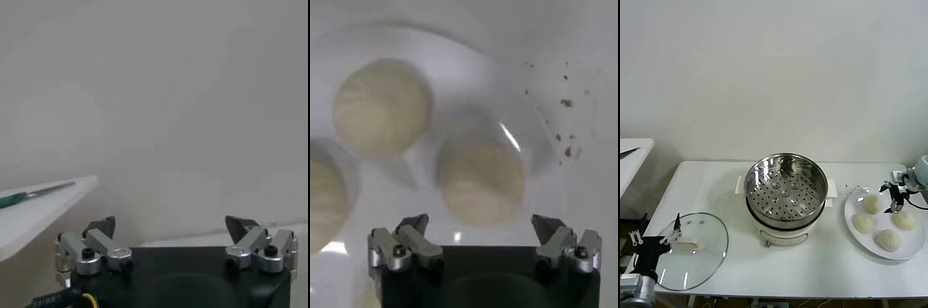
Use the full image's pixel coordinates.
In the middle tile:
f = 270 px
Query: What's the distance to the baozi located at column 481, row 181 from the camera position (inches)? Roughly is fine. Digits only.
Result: 11
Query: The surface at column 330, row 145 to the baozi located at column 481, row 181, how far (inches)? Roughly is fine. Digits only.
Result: 6
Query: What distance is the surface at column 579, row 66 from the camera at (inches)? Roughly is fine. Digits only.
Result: 12
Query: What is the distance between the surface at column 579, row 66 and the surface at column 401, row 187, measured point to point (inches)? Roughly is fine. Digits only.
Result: 9
